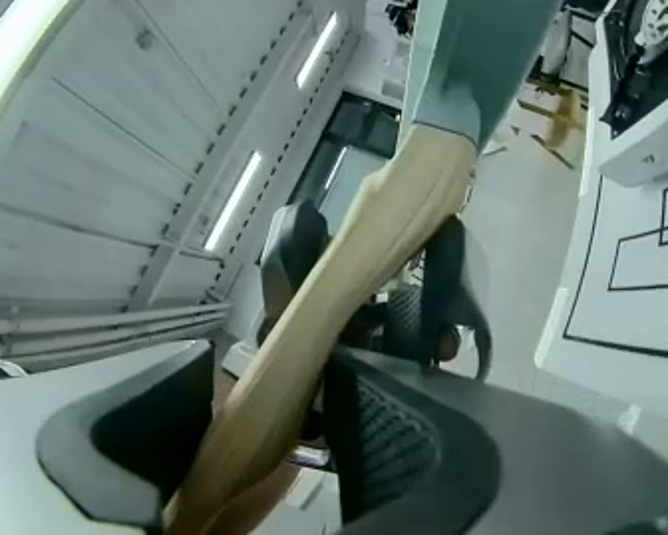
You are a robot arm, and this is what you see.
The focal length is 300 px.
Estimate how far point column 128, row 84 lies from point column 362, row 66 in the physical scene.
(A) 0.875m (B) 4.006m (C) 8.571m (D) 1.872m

(B) 4.006m

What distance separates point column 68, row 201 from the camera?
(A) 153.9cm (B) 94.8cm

(A) 153.9cm

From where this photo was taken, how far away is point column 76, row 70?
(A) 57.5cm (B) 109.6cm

(B) 109.6cm

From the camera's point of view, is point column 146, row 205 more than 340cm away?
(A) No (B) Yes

(A) No

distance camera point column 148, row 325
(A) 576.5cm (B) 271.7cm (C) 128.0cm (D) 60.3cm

(B) 271.7cm

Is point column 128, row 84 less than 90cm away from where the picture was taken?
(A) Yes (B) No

(B) No

